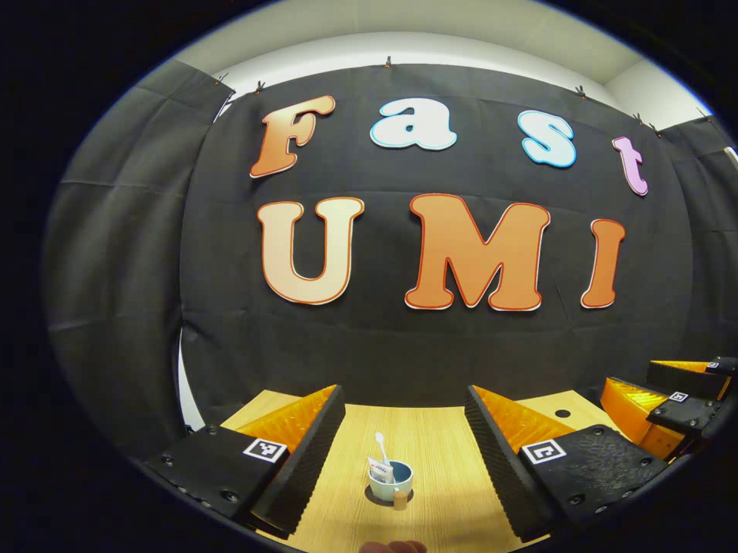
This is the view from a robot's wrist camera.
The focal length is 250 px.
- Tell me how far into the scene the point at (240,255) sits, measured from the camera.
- 71.8 cm from the camera.
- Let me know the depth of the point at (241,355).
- That's 71.6 cm.
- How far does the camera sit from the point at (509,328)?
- It's 58.2 cm away.
